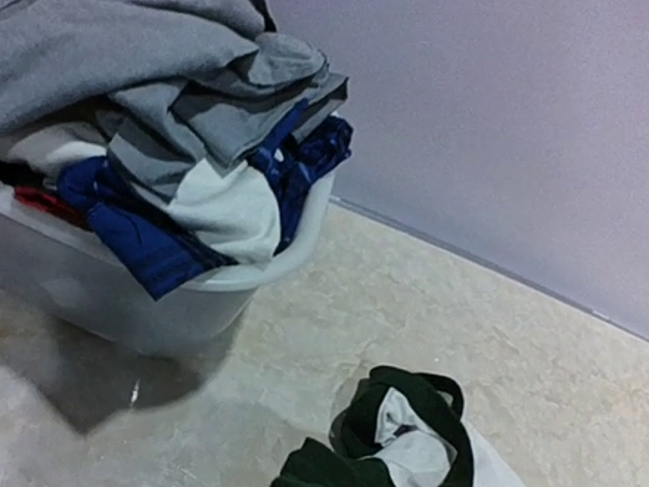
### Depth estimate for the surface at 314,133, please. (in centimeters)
roughly 41.1 centimeters

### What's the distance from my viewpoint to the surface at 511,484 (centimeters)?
roughly 43.0 centimeters

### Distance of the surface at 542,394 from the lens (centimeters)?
roughly 54.7 centimeters

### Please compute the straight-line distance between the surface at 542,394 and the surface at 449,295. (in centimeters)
roughly 16.8 centimeters

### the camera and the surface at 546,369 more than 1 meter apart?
no

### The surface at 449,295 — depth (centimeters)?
roughly 58.5 centimeters

